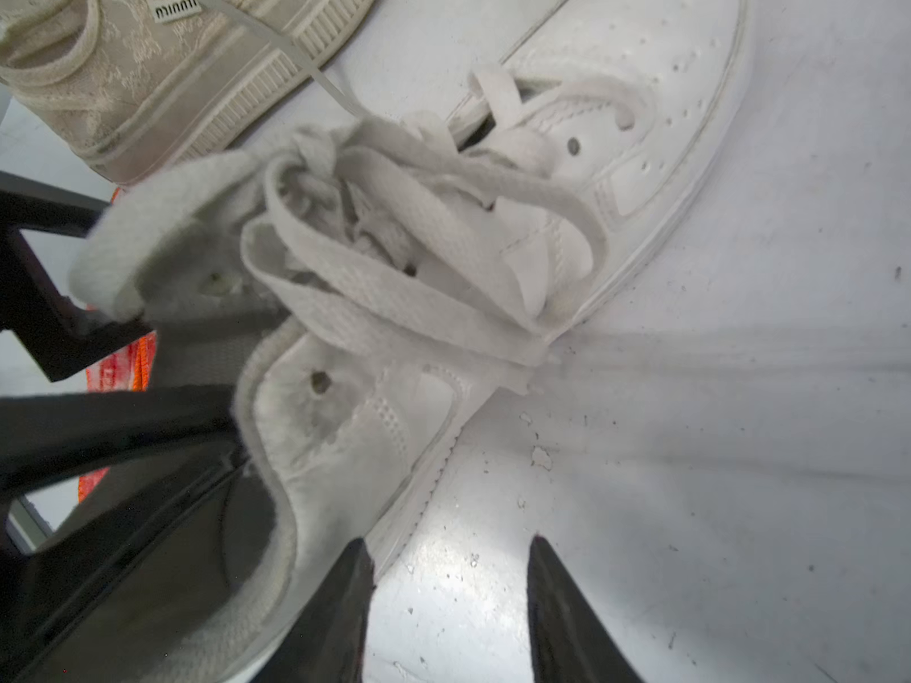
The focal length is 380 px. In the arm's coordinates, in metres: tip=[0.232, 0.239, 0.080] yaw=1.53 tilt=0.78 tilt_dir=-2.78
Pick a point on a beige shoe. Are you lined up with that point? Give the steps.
Beige shoe: at (146, 91)
Where the gripper would land if it went straight down: (508, 516)
Offset right in the picture ≈ -0.189 m
Offset up in the picture ≈ 0.205 m
Picture right, in the arm's axes = (cos(yaw), sin(yaw)) = (cos(1.53), sin(1.53)) = (0.041, 0.999)
Picture up, in the arm's axes = (-sin(yaw), cos(yaw)) = (-0.999, 0.041)
Move = offset right × picture right + offset up × picture up = -0.189 × (0.041, 0.999) + 0.205 × (-0.999, 0.041) = (-0.213, -0.180) m
New position = tip + move = (0.232, 0.239) + (-0.213, -0.180) = (0.019, 0.059) m
Distance to move = √((-0.213)² + (-0.180)²) = 0.279 m
Lined up (within 0.02 m)? 0.279 ≥ 0.02, so no
